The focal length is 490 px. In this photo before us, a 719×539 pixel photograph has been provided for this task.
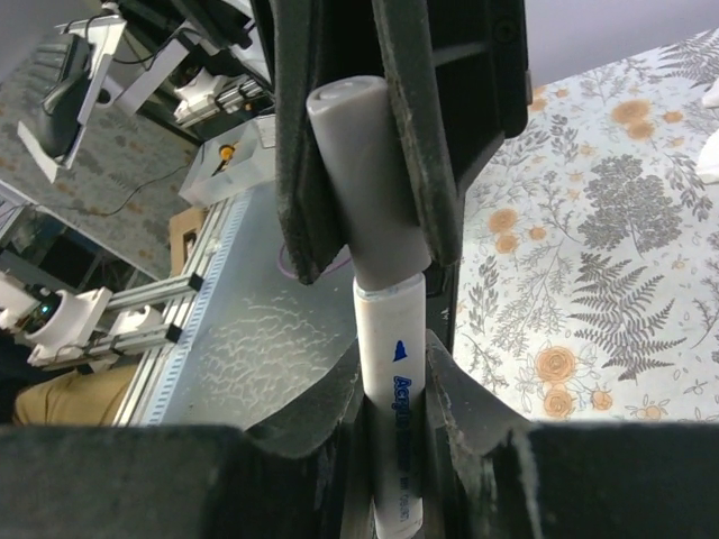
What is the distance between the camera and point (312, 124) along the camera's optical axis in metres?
0.068

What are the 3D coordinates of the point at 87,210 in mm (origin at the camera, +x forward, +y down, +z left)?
(2203, -255, 1174)

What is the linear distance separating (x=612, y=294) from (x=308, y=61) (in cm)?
49.2

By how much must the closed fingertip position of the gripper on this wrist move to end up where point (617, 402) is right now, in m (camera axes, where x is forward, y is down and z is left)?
(0.271, 0.101, -0.222)

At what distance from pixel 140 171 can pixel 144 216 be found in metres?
0.225

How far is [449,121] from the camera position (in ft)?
0.377

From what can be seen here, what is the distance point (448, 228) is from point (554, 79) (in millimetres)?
804

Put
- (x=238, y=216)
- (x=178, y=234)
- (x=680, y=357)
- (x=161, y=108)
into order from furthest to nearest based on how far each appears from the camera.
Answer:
(x=178, y=234) → (x=161, y=108) → (x=238, y=216) → (x=680, y=357)

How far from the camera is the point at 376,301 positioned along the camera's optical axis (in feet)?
0.280

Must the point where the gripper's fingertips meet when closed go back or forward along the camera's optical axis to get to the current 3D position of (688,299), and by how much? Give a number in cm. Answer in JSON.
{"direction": "forward", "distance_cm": 28.7}

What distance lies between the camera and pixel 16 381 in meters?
1.061

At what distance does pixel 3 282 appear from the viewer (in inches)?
37.34

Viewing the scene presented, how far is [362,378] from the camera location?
99 millimetres

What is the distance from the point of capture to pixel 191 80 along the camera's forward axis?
4.719ft

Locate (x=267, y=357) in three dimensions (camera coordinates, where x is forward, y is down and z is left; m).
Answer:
(0.708, 0.126, 0.129)

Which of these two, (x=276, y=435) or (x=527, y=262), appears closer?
(x=276, y=435)

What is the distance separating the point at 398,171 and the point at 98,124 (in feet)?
8.605

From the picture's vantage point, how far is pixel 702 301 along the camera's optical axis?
0.427 meters

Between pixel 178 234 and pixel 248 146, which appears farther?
pixel 178 234

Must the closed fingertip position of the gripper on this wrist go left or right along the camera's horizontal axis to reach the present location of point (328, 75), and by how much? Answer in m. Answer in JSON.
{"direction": "left", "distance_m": 0.017}

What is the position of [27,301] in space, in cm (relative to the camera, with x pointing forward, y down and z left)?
(97.3, 6.1, 62.9)

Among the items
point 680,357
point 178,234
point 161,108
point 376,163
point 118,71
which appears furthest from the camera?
point 178,234

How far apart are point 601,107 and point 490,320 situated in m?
0.347

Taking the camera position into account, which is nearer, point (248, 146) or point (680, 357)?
point (680, 357)

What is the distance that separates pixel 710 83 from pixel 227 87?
1.241m

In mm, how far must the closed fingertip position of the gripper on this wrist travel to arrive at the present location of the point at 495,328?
413

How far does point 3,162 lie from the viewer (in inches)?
78.62
